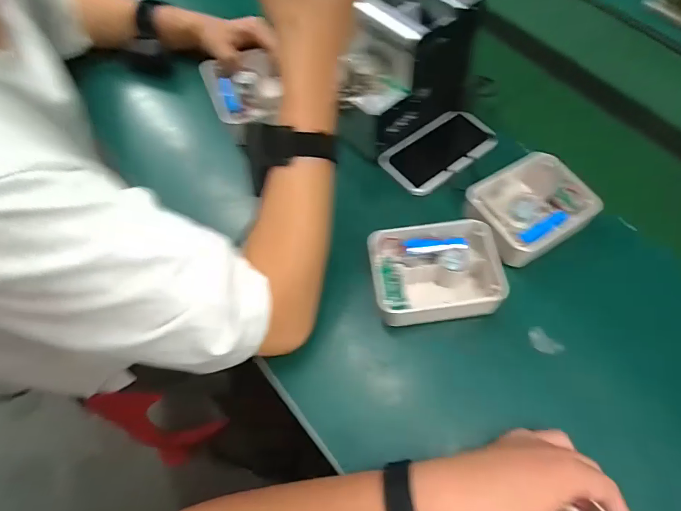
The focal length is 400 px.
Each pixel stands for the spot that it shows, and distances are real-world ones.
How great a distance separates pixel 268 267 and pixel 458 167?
29.1 centimetres

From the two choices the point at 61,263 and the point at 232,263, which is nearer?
the point at 61,263

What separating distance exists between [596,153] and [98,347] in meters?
0.75

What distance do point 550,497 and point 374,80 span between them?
0.45 meters

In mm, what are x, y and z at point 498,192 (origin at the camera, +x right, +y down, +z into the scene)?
(193, -76, 471)

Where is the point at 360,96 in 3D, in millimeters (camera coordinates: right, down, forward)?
(26, -188, 485)

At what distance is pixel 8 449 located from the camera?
3.655ft

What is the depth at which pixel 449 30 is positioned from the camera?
1.474ft

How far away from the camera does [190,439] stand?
36.60 inches

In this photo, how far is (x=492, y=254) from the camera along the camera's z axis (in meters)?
0.41

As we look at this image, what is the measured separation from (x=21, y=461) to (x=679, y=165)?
158.5cm

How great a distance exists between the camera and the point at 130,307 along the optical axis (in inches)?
11.95

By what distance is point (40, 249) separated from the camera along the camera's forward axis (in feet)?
0.89

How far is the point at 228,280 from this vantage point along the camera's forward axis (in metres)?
0.32

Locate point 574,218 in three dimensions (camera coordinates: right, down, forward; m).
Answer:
(0.269, -0.042, 0.434)

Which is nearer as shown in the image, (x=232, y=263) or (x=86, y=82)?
(x=232, y=263)

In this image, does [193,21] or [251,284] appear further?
[193,21]

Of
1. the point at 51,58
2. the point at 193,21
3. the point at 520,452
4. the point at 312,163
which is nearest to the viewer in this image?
the point at 520,452

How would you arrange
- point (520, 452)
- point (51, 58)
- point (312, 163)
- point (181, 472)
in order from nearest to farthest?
point (520, 452) → point (312, 163) → point (51, 58) → point (181, 472)

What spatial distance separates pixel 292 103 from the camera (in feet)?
1.21

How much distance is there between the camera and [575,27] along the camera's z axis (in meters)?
1.07

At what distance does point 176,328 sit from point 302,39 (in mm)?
258

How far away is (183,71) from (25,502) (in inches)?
46.81
